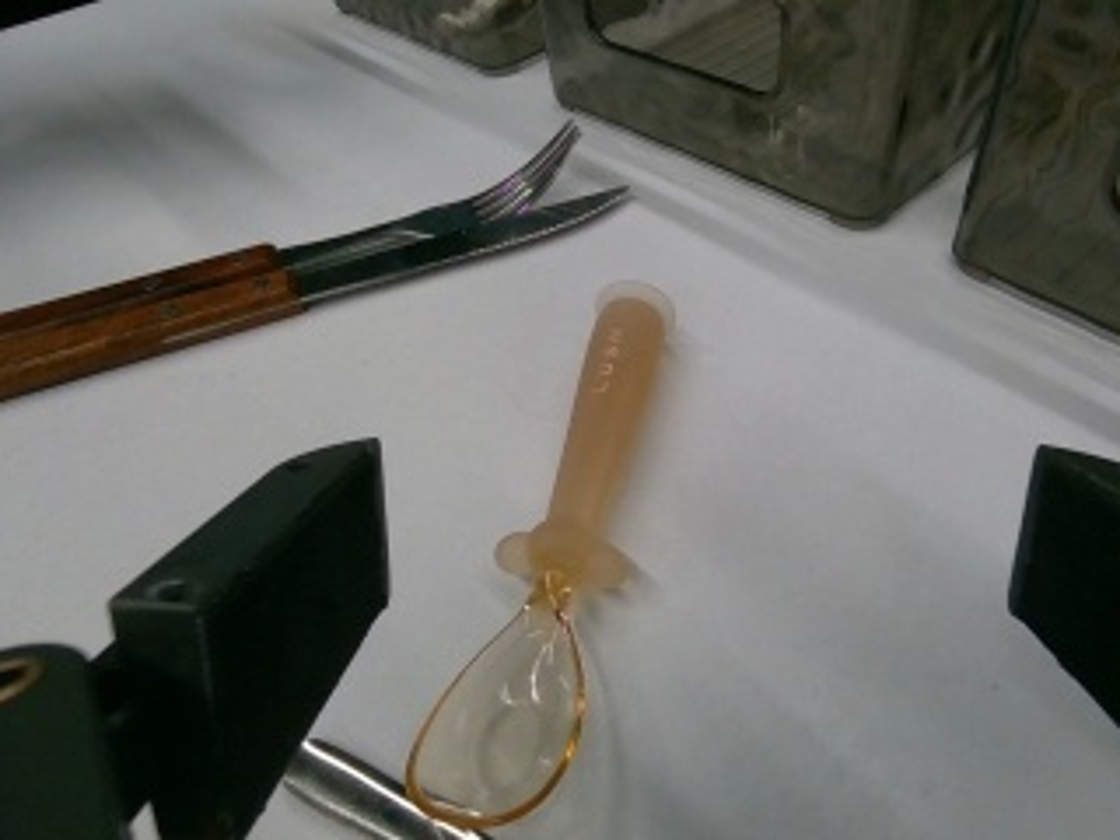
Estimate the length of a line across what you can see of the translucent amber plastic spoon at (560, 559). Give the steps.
Actual size ≈ 2.5 cm
Opposite edges: (509, 537), (618, 584)
Apparent size = sqrt((618 - 509)^2 + (584 - 537)^2) = 119 px
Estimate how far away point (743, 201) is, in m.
0.242
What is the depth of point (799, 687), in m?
0.138
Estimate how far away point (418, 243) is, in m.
0.239
